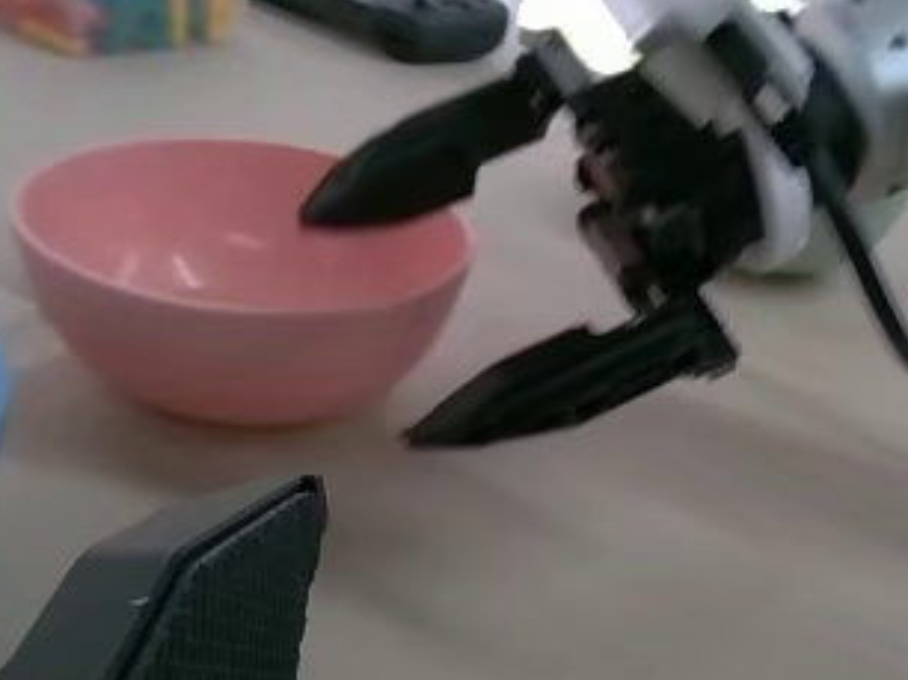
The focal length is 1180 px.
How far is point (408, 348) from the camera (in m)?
0.337
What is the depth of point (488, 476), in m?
0.346
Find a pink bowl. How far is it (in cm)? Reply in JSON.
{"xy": [170, 256], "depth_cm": 39.2}
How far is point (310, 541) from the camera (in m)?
0.100
